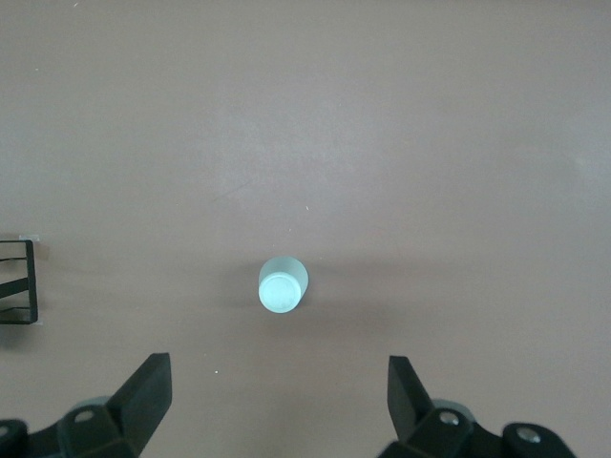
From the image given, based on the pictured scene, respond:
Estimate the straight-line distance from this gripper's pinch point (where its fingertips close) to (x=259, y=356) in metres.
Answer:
0.45

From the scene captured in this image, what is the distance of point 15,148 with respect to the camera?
55.5 cm

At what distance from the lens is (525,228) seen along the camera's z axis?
0.57 meters

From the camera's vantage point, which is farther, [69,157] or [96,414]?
[69,157]

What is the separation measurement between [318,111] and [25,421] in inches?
26.73

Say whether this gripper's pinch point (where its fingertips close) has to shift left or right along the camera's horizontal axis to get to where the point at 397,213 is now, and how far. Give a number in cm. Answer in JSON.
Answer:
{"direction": "right", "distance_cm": 14.8}

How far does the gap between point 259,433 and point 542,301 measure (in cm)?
50.2

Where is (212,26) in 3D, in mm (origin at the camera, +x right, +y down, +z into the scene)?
(-140, -301, 539)

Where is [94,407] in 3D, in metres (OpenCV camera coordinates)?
(-0.066, 0.055, 0.114)

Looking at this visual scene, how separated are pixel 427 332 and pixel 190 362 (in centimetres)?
38.0

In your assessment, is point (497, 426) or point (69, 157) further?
point (497, 426)

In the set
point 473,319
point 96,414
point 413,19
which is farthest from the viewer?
point 473,319

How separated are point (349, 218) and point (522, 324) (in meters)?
0.32

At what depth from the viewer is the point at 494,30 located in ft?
1.77

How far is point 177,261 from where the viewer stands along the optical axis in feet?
1.88

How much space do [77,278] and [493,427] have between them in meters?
0.71

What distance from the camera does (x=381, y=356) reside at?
0.59m

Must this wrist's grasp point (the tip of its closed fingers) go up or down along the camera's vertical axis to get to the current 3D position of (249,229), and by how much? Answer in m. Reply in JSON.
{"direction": "up", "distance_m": 0.061}

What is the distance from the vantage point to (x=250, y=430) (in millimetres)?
599

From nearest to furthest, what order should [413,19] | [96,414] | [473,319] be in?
[96,414], [413,19], [473,319]

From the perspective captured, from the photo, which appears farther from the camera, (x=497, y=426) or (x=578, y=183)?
(x=497, y=426)

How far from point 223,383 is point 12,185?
447 millimetres

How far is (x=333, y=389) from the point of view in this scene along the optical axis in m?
0.59

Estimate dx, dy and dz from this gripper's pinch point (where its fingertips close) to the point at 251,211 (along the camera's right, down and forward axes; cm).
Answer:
(-7.5, -8.9, 40.1)

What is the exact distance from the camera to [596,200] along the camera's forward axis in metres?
0.56

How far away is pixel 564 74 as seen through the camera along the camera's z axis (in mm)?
547

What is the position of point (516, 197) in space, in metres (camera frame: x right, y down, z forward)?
(0.321, -0.051, 0.563)
